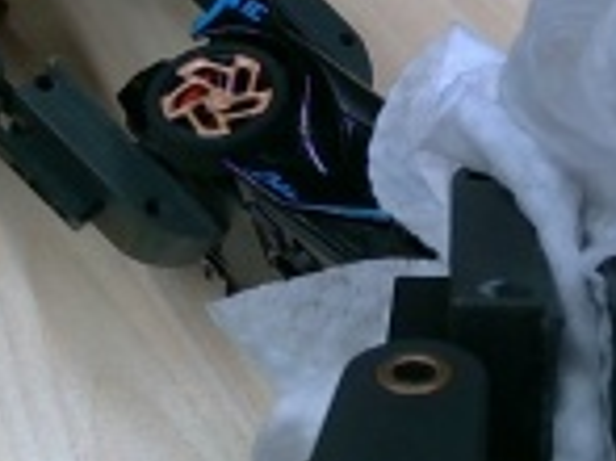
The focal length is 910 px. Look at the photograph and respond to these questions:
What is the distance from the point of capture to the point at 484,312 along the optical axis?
75 mm

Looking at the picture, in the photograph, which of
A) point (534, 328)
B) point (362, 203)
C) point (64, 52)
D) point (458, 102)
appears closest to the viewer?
point (534, 328)

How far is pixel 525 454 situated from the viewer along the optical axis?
76mm

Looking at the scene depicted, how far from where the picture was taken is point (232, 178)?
145mm

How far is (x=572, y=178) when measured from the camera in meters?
0.093

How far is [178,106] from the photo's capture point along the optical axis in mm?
151

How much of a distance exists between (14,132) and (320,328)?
0.069 m

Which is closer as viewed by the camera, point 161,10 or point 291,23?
point 291,23

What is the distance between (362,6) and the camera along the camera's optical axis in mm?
241

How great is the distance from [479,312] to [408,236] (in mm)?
45

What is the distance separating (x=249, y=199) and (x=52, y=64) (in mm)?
42

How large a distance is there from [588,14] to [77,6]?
189mm

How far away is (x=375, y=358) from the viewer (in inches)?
2.86

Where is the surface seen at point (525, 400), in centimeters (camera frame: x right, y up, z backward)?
(1.8, -1.4, -7.5)

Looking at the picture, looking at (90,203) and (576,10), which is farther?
(90,203)

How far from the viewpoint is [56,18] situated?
25.1 cm

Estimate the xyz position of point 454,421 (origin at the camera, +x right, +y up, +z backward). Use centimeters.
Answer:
(1.0, -1.3, -6.4)

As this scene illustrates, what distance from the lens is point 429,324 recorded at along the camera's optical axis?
8.6cm

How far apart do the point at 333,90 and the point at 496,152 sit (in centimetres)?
5.6

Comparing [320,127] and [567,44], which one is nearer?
[567,44]

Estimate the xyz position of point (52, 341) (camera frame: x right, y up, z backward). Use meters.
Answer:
(-0.051, -0.022, -0.198)

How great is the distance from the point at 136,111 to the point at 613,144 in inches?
3.59

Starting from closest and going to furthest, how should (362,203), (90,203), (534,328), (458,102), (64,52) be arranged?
(534,328), (458,102), (362,203), (90,203), (64,52)
